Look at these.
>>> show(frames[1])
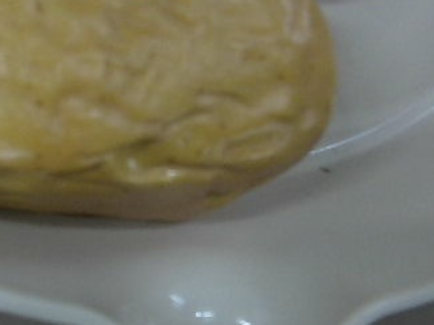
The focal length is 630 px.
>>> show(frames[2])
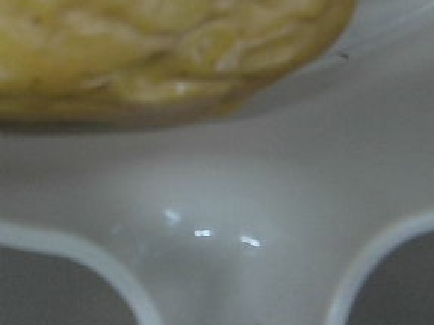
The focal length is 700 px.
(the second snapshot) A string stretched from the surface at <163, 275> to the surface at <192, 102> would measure twenty-eight millimetres.
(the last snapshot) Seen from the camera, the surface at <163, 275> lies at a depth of one hundred five millimetres.
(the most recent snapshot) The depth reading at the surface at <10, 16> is ninety-six millimetres.
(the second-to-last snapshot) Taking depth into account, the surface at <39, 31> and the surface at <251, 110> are thirty-eight millimetres apart.
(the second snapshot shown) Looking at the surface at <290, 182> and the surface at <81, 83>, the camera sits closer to the surface at <81, 83>.
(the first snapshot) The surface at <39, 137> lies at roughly ninety-six millimetres from the camera.
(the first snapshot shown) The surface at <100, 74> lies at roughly ninety-eight millimetres from the camera.
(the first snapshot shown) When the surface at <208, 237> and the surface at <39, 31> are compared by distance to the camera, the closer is the surface at <39, 31>.
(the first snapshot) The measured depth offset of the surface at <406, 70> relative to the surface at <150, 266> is fifty-five millimetres.
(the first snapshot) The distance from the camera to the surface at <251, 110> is one hundred ten millimetres.
